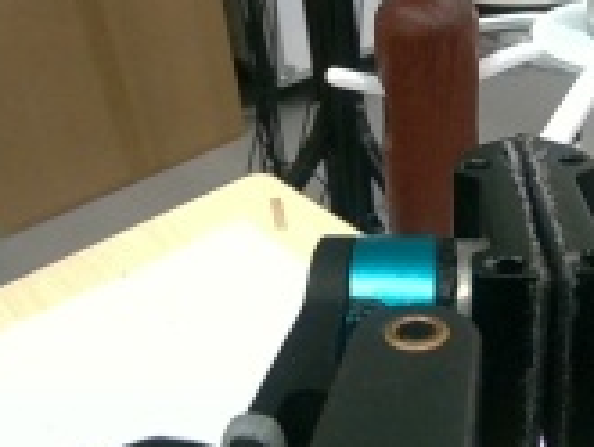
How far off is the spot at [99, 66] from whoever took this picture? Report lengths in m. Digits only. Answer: 2.11
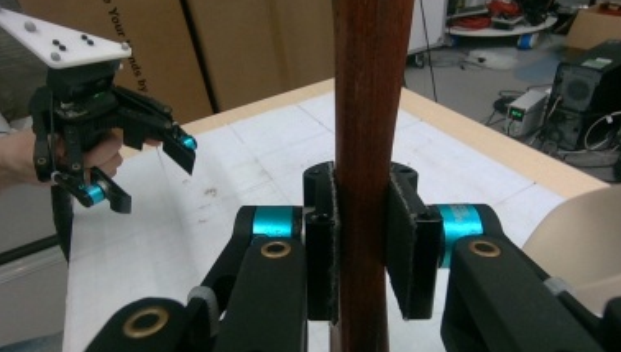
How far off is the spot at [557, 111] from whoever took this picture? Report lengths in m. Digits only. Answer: 1.48
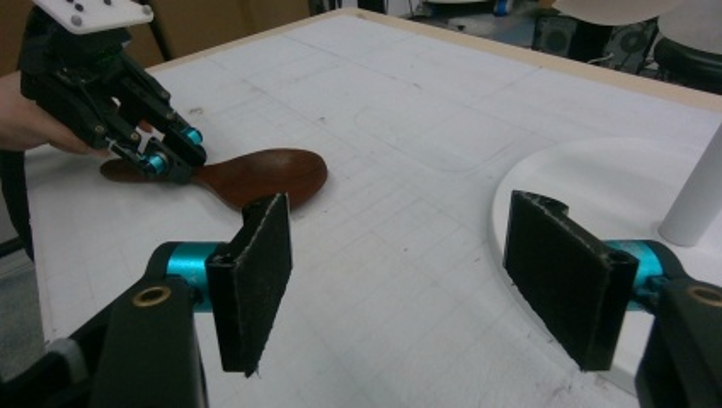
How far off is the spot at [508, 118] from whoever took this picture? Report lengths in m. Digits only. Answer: 0.35
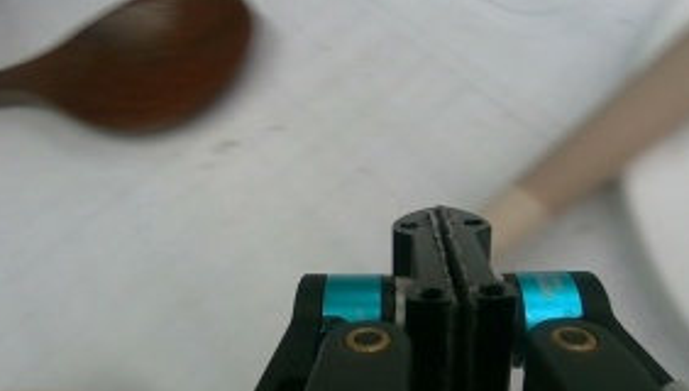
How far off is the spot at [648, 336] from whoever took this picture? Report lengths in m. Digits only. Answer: 0.13
